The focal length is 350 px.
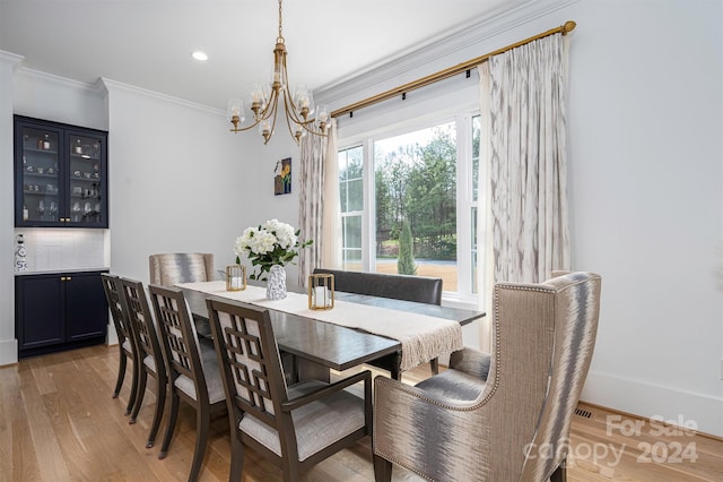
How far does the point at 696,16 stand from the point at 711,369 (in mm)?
2094

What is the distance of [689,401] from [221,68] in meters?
4.77

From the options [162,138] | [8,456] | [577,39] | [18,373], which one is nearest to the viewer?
[8,456]

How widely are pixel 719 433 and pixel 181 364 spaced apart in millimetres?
3077

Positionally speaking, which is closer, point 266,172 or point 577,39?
point 577,39

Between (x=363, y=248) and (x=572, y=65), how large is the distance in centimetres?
257

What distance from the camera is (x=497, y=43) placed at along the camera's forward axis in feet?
9.55

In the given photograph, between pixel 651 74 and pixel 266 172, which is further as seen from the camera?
pixel 266 172

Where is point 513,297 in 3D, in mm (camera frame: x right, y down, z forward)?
(450, 166, 1037)

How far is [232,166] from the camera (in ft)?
17.4

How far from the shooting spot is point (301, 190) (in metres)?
4.51

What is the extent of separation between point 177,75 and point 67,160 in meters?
1.50

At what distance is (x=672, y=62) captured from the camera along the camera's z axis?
2.16m

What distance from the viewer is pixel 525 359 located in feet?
3.35

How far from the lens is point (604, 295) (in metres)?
2.44

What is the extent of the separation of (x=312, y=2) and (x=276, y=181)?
8.93ft

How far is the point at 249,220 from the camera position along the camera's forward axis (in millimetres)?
5488

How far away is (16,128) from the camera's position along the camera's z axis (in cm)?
349

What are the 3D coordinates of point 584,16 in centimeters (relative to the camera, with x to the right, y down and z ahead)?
(158, -159, 248)

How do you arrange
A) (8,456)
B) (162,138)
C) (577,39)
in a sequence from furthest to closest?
(162,138) > (577,39) > (8,456)

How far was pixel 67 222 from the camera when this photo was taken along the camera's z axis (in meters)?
3.78

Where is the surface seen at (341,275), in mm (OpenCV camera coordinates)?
(-188, 328, 3338)

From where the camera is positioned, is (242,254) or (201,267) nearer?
(242,254)
